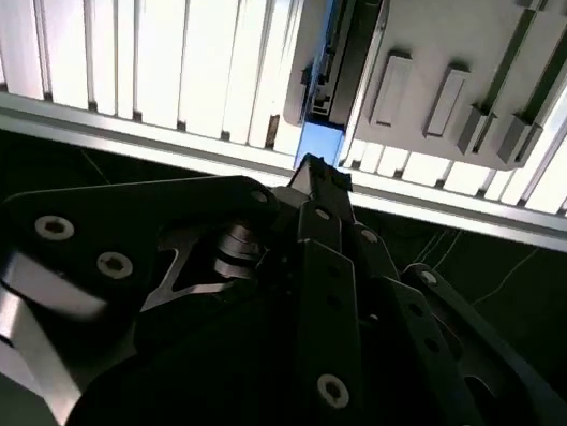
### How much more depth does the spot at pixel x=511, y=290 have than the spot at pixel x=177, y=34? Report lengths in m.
1.165 meters

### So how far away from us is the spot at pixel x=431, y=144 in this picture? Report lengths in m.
0.355 meters

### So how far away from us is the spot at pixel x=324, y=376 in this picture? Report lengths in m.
0.066 meters

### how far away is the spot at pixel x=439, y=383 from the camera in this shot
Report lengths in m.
0.074 meters

